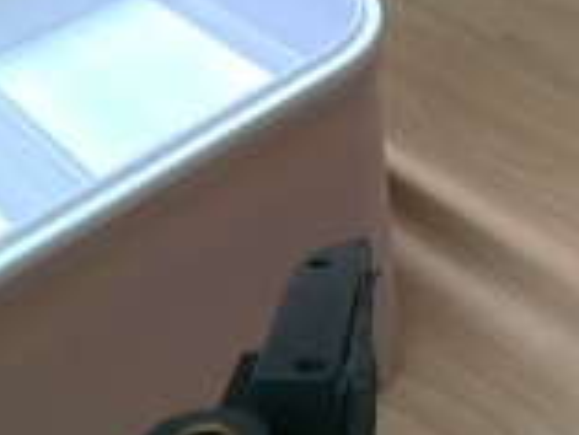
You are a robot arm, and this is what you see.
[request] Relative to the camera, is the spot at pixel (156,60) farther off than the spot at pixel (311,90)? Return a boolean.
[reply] True
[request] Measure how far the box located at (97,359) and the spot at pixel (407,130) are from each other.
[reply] Close to 0.216m.
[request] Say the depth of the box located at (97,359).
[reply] 0.170m from the camera.
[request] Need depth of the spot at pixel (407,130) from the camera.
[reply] It's roughly 0.354m from the lens.
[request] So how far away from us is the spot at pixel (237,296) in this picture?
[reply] Maybe 0.190m.
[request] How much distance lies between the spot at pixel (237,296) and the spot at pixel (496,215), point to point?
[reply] That's roughly 0.152m.
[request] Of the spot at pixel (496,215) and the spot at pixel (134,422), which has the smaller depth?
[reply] the spot at pixel (134,422)
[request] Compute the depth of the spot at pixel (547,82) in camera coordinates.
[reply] 0.362m or so.
